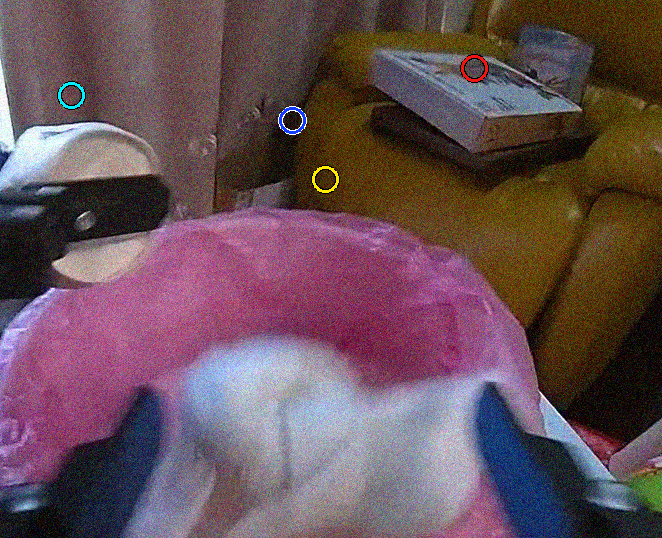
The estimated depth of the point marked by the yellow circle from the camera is 113.7cm.
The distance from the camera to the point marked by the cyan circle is 86.6cm.
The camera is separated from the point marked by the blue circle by 137.2cm.
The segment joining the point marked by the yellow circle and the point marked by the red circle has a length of 41.2cm.
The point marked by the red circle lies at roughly 104.4cm from the camera.
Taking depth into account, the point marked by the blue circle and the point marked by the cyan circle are 64.3cm apart.
